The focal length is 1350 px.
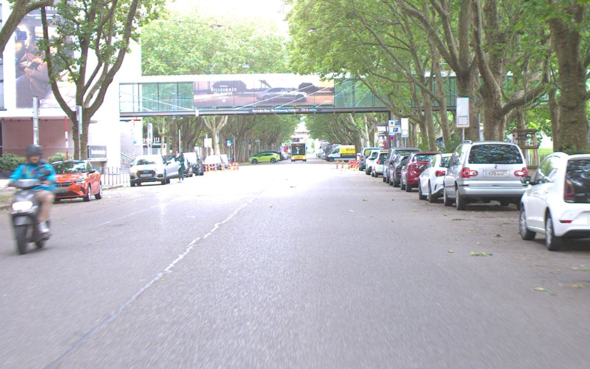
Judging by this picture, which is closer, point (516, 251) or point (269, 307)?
point (269, 307)

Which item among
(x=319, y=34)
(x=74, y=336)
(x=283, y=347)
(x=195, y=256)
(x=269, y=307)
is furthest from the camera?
(x=319, y=34)

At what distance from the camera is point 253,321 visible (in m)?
11.8

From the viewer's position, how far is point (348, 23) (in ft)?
247

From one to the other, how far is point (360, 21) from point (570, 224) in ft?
186

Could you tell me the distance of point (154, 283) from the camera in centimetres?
1501

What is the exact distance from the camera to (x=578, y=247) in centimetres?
2048

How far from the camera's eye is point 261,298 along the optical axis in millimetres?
13512

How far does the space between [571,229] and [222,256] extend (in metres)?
5.04

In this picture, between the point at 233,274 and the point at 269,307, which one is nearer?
the point at 269,307

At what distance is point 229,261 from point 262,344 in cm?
749

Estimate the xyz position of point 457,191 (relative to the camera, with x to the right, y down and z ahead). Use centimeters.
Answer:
(436, 19, 3611)

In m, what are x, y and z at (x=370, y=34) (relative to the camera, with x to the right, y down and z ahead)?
(4.43, -8.65, 78.67)

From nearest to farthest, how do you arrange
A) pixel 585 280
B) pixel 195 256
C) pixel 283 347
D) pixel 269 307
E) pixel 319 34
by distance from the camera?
pixel 283 347
pixel 269 307
pixel 585 280
pixel 195 256
pixel 319 34

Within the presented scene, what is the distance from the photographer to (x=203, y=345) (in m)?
10.3

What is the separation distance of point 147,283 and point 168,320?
10.9 ft

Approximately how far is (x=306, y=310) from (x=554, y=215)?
857cm

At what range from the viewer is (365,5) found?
226 ft

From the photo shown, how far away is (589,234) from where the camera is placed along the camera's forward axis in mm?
19290

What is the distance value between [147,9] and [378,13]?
46.6 feet

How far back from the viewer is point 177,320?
11.7m

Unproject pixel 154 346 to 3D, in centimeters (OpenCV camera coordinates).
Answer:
(-107, 122, 1034)
